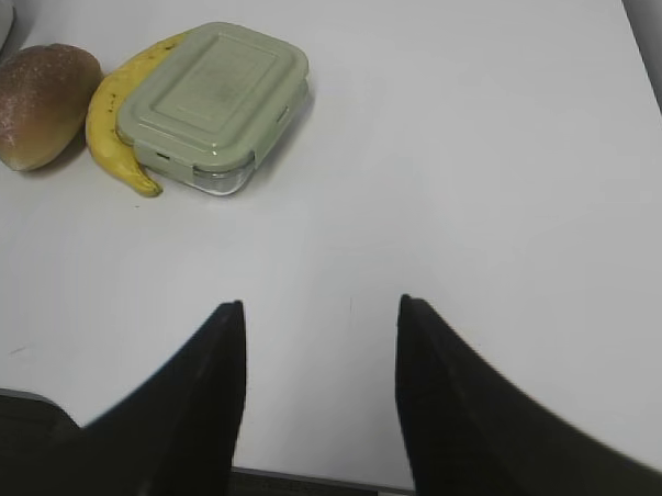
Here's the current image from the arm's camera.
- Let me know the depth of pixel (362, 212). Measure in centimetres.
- It's about 41.4 cm away.
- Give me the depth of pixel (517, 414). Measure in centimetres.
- About 7.7 cm from the camera.
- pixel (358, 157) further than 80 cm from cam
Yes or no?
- No.
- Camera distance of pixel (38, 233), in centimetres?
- 38.2 cm from the camera.
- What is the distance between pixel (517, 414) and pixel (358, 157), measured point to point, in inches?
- It's about 14.9 in.
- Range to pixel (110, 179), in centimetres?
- Maybe 41.1 cm.
